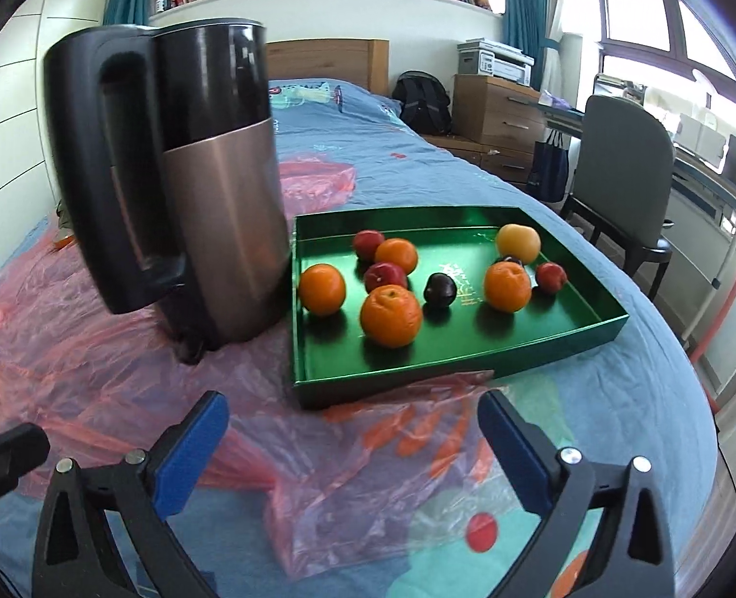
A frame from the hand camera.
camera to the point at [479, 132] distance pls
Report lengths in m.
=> It's 1.42 meters away.
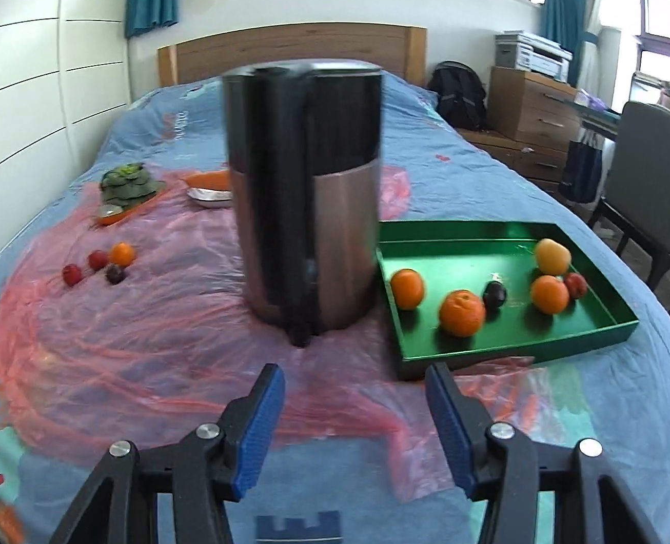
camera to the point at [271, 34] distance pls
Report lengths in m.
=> It's 1.37 meters away.
